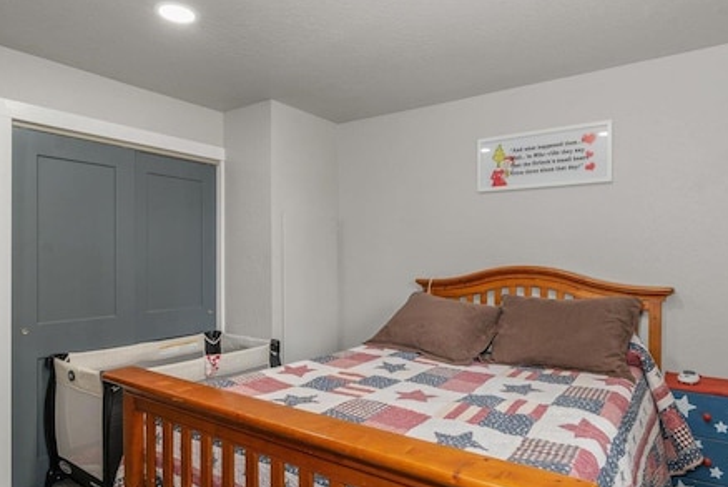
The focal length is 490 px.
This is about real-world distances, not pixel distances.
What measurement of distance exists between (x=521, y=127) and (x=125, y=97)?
2.40 meters

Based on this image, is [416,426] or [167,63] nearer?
[416,426]

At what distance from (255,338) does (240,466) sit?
1.94 m

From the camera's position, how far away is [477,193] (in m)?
3.11

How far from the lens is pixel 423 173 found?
3.36m

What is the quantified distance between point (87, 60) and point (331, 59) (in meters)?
1.30

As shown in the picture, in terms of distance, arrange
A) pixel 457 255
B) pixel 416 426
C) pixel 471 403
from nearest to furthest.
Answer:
pixel 416 426
pixel 471 403
pixel 457 255

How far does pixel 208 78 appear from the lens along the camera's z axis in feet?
9.63

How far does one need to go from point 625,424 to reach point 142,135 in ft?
9.83

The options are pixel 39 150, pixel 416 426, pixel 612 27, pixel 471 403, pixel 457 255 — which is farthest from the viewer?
pixel 457 255

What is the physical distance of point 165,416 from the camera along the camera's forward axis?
1.51 m

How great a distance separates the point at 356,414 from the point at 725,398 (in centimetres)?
163

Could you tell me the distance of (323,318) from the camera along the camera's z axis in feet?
11.7

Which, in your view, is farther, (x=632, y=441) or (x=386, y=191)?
(x=386, y=191)

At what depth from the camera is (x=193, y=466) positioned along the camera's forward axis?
57.7 inches

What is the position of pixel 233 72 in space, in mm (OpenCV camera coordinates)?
(-724, -957, 2826)

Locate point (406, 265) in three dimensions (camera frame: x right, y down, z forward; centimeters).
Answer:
(31, 16, 340)

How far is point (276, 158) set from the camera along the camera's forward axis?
10.9 ft

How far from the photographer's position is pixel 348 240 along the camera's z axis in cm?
372

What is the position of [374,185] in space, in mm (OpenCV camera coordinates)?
(89, -422, 3593)

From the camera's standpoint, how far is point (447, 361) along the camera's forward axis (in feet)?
8.09

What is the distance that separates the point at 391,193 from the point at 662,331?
1914 millimetres

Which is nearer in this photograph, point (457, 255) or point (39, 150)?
point (39, 150)
